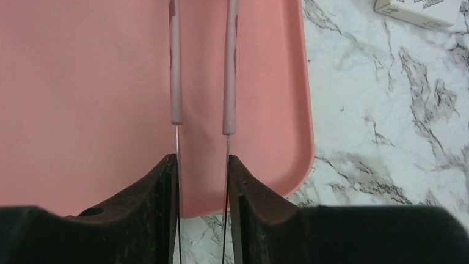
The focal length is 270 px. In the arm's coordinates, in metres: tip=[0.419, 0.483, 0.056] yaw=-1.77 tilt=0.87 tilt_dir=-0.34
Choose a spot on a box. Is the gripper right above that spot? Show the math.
Box: at (421, 0)
Where the gripper would land: (197, 153)
Gap right in the image ≈ 0.155 m
Gap up in the image ≈ 0.105 m
Image right, in the arm's axes = (cos(yaw), sin(yaw)) = (cos(-1.77), sin(-1.77)) = (-0.198, -0.980)
Image up, in the arm's axes = (-sin(yaw), cos(yaw)) = (0.980, -0.198)
Move = gap right · image right + gap up · image up = 0.155 · (-0.198, -0.980) + 0.105 · (0.980, -0.198) = (0.072, -0.173) m
New position = tip + move = (0.419, 0.483) + (0.072, -0.173) = (0.491, 0.310) m
Length of the move = √(0.072² + (-0.173)²) = 0.187 m
Lined up (within 0.02 m)? 0.187 ≥ 0.02, so no
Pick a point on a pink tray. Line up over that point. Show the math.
Pink tray: at (65, 131)
Where the gripper would land: (197, 153)
Gap right in the image ≈ -0.084 m
Gap up in the image ≈ 0.016 m
Image right, in the arm's axes = (cos(yaw), sin(yaw)) = (cos(-1.77), sin(-1.77)) = (-0.198, -0.980)
Image up, in the arm's axes = (-sin(yaw), cos(yaw)) = (0.980, -0.198)
Move = gap right · image right + gap up · image up = -0.084 · (-0.198, -0.980) + 0.016 · (0.980, -0.198) = (0.032, 0.079) m
New position = tip + move = (0.419, 0.483) + (0.032, 0.079) = (0.451, 0.562) m
Length of the move = √(0.032² + 0.079²) = 0.085 m
Lined up already (within 0.02 m)? 0.085 ≥ 0.02, so no
